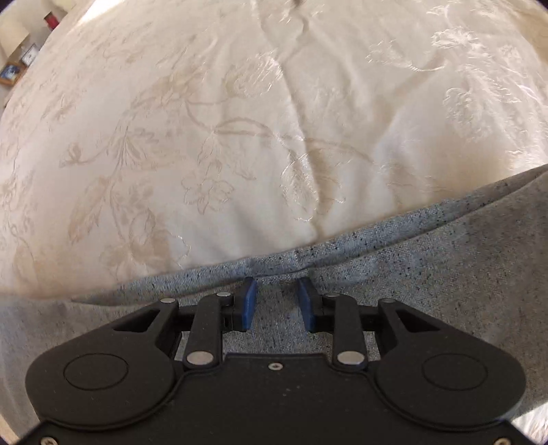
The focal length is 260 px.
Q1. Which sits further from the lens, the pants at pixel <427, 291> or the surface at <273, 111>? Answer in a sentence.
A1. That's the surface at <273, 111>.

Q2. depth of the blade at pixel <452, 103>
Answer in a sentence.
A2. I can't tell, because I don't see any blade.

Q3. Where in the image do you see the bed, and how far from the camera (in centimetres)?
A3. <205, 136>, 18.1 cm

